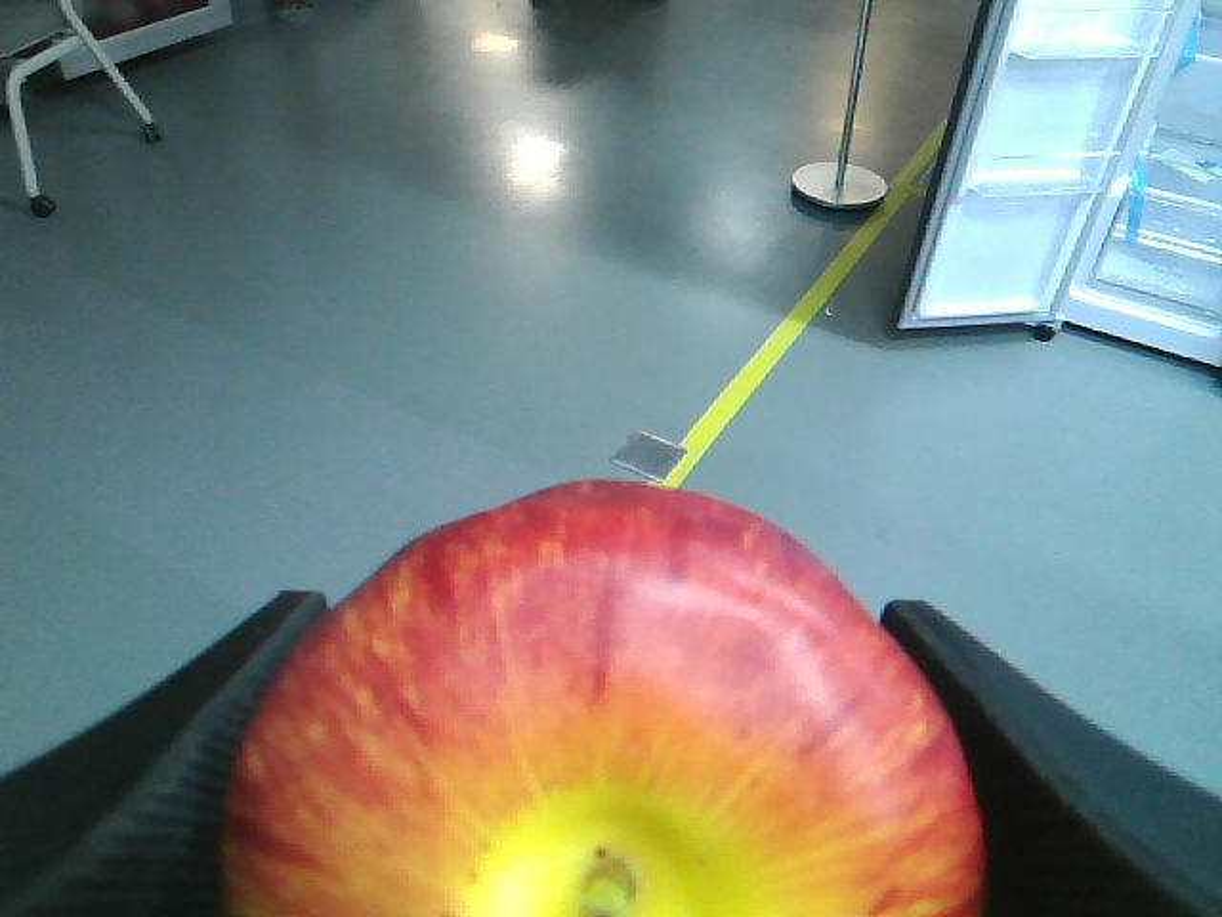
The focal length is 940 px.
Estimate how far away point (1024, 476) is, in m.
1.851
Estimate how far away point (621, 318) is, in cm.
225.0
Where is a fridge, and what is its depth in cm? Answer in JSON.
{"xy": [1075, 195], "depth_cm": 197.6}
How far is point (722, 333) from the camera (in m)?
2.213
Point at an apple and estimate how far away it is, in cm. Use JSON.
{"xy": [604, 698], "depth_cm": 8.5}
